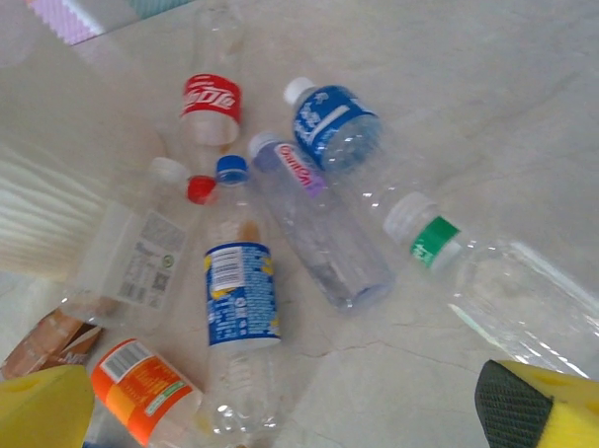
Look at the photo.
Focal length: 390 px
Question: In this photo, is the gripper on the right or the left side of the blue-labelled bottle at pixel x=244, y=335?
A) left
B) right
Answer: B

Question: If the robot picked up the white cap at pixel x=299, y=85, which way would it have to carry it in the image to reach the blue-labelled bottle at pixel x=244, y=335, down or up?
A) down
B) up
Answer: A

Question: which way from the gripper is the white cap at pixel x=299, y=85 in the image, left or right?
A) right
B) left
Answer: A

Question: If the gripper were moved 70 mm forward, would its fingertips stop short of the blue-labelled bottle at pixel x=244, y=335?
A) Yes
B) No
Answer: A

